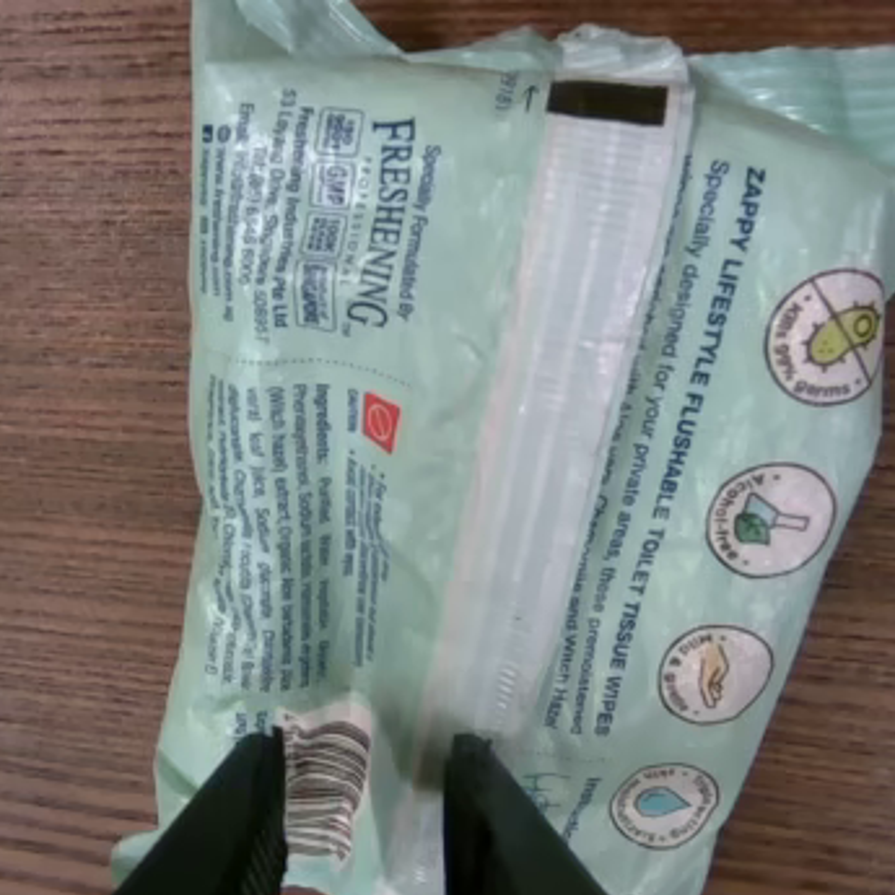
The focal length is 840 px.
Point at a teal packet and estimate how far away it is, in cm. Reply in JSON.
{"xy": [559, 247], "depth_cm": 8.1}
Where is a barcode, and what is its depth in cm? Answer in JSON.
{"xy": [328, 751], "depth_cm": 10.5}
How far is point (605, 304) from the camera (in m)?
0.081
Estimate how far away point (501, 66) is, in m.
0.085
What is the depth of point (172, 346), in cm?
12.2
